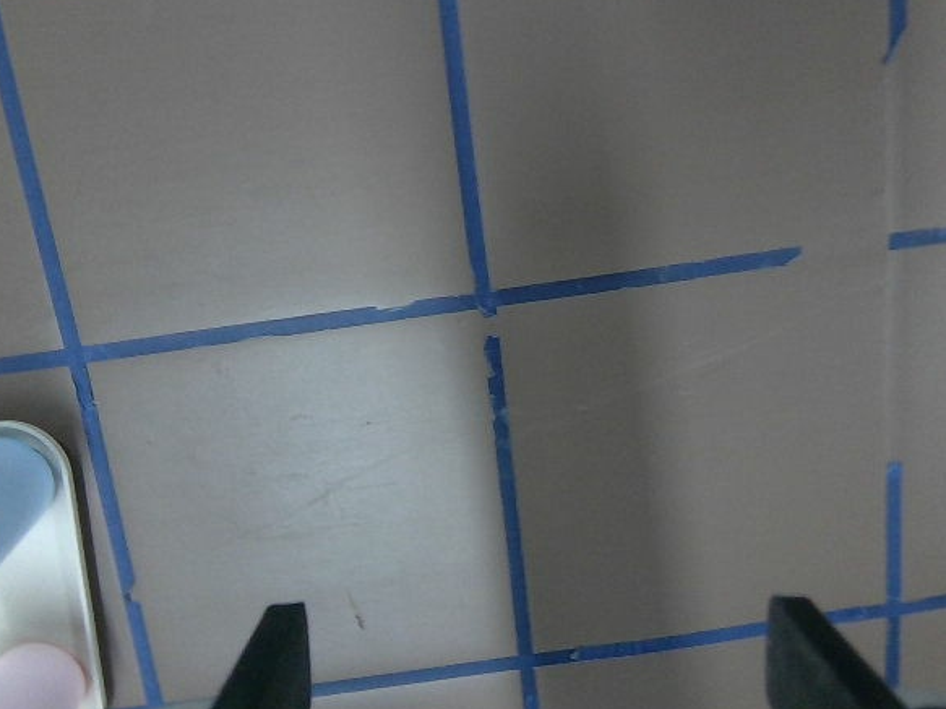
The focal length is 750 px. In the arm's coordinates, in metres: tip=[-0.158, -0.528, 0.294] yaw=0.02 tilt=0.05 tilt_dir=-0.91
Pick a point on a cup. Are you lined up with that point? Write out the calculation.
Cup: pixel (4, 487)
Where the gripper would land: (484, 367)
Error right in the image ≈ -0.255 m
Error up in the image ≈ -0.046 m
Image right, in the arm's axes = (cos(yaw), sin(yaw)) = (cos(0.02), sin(0.02)) = (1.000, 0.020)
Image up, in the arm's axes = (-sin(yaw), cos(yaw)) = (-0.020, 1.000)
Move = error right · image right + error up · image up = -0.255 · (1.000, 0.020) + (-0.046) · (-0.020, 1.000) = (-0.254, -0.051) m
Target = tip + move = (-0.158, -0.528) + (-0.254, -0.051) = (-0.412, -0.579) m
Length of the move = √((-0.254)² + (-0.051)²) = 0.259 m
Lined up (within 0.02 m)? 0.259 ≥ 0.02, so no
